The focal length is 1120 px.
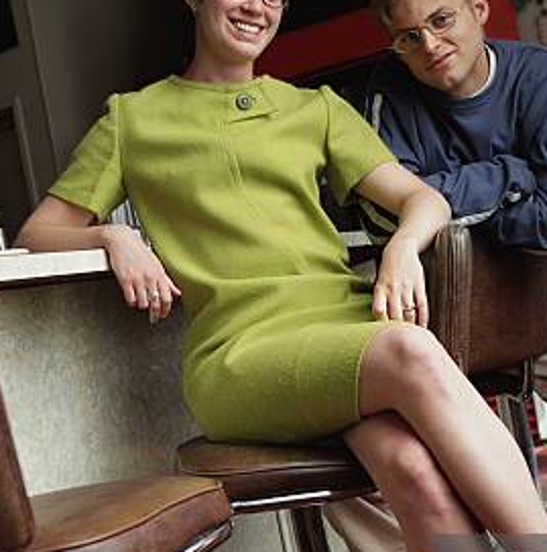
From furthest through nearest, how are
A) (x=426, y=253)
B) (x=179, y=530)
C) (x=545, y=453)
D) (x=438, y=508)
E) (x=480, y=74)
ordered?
(x=545, y=453), (x=480, y=74), (x=426, y=253), (x=438, y=508), (x=179, y=530)

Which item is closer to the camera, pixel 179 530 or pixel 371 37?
pixel 179 530

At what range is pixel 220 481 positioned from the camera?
141 cm

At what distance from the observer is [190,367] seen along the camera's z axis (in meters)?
1.67

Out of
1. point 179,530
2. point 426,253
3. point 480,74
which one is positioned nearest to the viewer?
point 179,530

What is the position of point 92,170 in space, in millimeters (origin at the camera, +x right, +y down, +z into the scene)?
(-279, -161, 1766)

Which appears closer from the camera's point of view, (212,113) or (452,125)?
(212,113)

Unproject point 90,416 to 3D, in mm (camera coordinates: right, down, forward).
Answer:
(-332, 256, 2032)

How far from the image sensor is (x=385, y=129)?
2.19m

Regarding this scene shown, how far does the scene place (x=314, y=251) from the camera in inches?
68.5

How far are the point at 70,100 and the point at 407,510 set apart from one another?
16.0 feet

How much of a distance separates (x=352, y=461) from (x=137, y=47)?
5.42 metres

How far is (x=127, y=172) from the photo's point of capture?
179 cm

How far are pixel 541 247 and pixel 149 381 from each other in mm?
819

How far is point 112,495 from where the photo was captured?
4.03 ft

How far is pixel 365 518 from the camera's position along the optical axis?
215 centimetres

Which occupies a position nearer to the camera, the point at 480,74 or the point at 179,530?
the point at 179,530

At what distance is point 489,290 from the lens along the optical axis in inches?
73.6

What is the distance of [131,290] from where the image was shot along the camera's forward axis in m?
1.60

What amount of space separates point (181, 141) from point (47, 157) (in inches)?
169

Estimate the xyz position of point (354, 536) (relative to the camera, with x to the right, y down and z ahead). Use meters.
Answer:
(0.16, 0.50, 2.13)

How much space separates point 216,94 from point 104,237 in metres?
0.32

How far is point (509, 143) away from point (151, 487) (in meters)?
1.16
